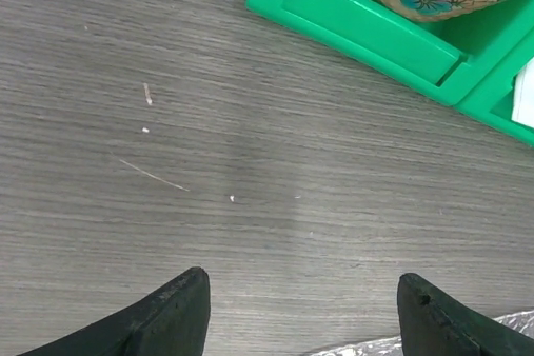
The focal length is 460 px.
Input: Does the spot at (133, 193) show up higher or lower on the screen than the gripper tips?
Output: higher
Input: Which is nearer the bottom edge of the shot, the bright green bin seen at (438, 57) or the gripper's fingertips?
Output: the gripper's fingertips
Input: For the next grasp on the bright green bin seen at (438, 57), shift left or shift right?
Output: right
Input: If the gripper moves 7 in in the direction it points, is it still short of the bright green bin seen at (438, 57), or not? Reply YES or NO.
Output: NO
